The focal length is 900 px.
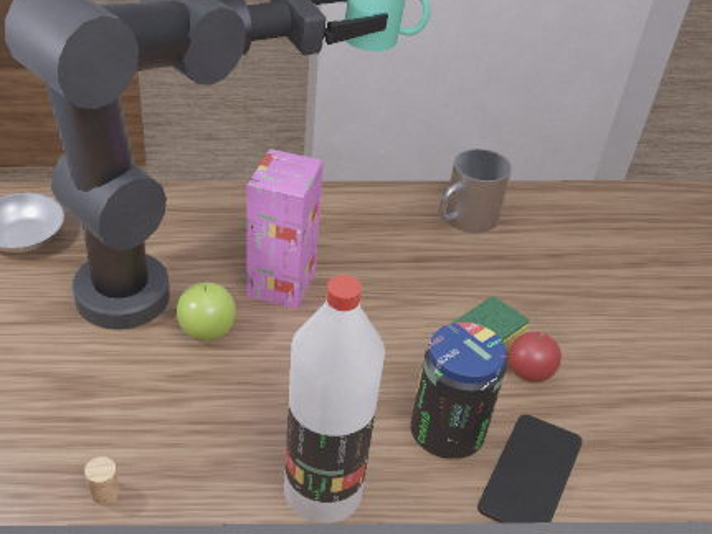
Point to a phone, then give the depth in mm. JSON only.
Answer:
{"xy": [531, 473], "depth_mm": 1037}

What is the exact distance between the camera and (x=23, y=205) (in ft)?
4.300

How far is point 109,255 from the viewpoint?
1108 millimetres

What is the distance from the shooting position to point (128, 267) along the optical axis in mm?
1128

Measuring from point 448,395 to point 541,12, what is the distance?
153.3 centimetres

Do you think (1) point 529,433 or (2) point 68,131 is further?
(1) point 529,433

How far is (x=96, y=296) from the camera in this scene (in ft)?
3.790

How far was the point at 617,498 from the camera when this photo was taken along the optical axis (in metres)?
1.032

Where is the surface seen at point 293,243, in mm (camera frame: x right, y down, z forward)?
(-80, -29, 1147)

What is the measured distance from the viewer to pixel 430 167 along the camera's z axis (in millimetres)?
2541

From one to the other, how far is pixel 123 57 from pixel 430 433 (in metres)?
0.533

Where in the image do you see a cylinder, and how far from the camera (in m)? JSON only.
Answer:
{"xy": [101, 480], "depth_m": 0.932}

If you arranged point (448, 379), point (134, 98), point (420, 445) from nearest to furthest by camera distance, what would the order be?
point (448, 379), point (420, 445), point (134, 98)

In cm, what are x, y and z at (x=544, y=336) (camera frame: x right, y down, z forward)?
(23.0, 8.7, 113.7)

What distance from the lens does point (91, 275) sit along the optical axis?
1.156 meters

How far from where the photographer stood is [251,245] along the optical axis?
1168 mm

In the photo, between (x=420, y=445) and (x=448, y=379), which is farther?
(x=420, y=445)

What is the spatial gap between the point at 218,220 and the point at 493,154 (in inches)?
16.39

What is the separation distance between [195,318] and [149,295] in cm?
9.2
